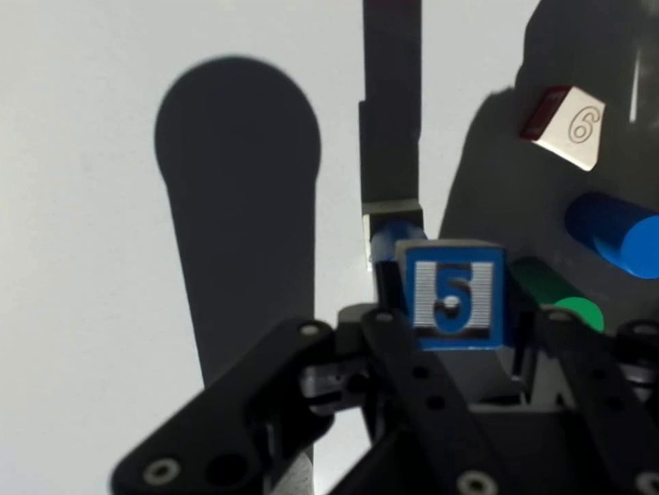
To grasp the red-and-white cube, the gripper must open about 1.3 in.
